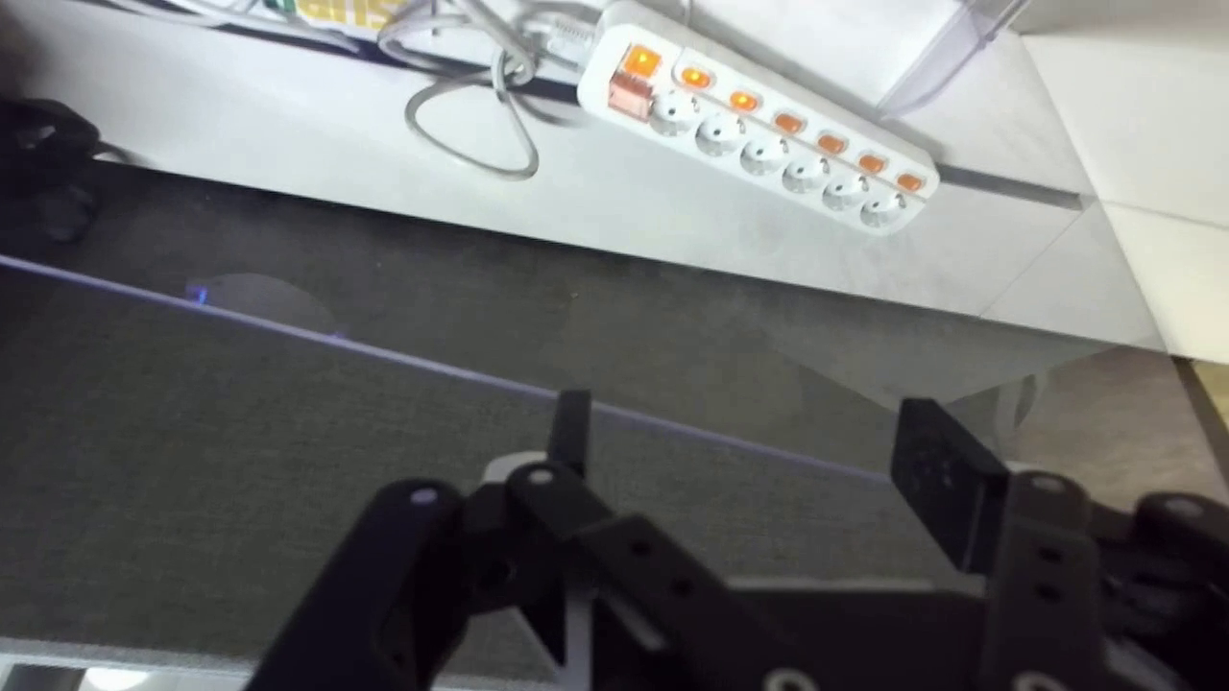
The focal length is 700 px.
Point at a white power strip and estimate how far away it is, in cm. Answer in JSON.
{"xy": [672, 84], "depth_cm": 51.5}
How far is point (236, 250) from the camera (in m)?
0.642
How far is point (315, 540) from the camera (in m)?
0.508
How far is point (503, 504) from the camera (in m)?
0.118
